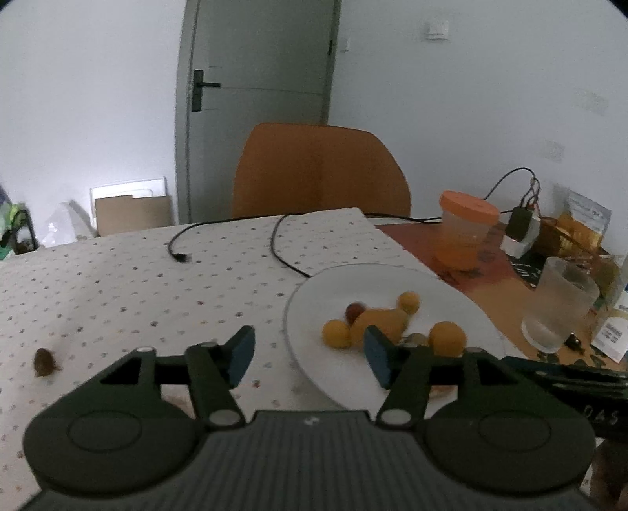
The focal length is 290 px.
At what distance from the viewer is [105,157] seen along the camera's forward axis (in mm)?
1187

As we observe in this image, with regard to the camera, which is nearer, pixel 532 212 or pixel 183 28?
pixel 532 212

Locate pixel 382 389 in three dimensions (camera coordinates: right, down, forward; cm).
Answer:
(5.6, 10.0, 21.4)

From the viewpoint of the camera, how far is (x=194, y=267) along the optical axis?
345 millimetres

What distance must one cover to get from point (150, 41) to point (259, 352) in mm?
1611

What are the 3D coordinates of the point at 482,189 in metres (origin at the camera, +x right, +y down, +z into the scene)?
(0.537, -0.234, 0.794)

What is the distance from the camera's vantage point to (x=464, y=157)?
0.833 meters

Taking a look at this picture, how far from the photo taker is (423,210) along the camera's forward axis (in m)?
1.060

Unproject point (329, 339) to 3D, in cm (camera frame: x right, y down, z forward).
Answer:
(1.5, 6.4, 24.1)

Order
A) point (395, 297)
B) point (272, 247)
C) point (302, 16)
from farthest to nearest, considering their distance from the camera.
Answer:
point (302, 16)
point (272, 247)
point (395, 297)

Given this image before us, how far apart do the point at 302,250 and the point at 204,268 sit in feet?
0.451

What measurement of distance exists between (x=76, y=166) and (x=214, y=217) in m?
0.890

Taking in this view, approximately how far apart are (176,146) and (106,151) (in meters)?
0.404

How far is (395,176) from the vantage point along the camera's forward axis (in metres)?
0.727

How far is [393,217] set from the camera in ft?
1.941

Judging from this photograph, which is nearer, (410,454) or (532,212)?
(410,454)

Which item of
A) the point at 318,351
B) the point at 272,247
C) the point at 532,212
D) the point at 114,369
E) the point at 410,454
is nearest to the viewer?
the point at 410,454

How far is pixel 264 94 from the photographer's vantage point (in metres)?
1.378

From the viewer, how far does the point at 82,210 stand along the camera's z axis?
4.070ft

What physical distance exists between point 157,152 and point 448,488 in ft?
5.421

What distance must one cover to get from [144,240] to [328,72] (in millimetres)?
1530

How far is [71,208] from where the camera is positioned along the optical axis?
1.121 metres

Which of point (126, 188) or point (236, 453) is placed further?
point (126, 188)
